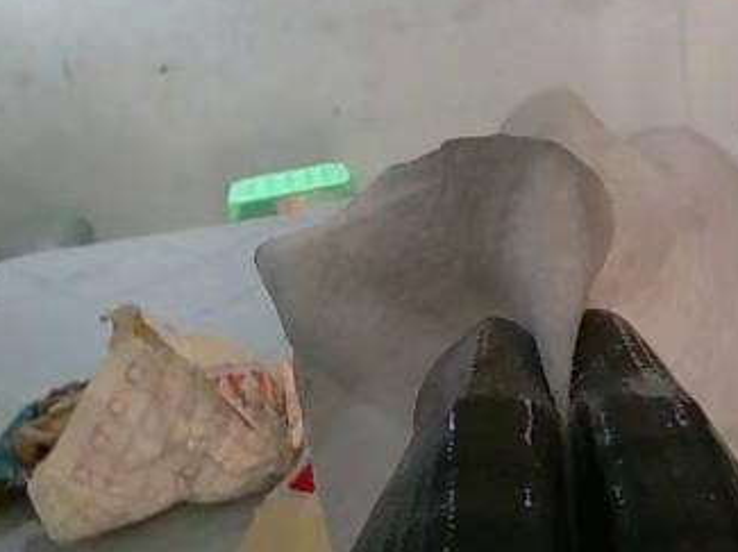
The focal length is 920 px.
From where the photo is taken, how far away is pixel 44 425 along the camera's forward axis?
0.406m

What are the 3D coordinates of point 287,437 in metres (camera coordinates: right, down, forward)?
(-0.035, 0.070, 0.404)

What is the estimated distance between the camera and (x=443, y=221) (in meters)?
0.118

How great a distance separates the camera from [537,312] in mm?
88

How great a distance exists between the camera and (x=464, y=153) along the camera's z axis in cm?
12.2

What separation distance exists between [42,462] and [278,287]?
0.907 ft

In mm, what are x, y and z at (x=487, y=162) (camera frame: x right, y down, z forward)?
(15, -14, 116)

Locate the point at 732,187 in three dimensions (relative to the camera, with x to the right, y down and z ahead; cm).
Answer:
(5.7, -1.4, 14.0)

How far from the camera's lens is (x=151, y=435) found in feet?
1.264

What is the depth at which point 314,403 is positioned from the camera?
0.444ft

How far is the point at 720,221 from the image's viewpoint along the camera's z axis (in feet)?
0.438

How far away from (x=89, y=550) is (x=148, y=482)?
0.136 feet

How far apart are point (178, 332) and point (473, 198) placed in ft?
1.041

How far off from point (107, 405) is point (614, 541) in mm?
350

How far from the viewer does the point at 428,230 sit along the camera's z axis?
12.0cm

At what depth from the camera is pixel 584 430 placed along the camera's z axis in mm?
72
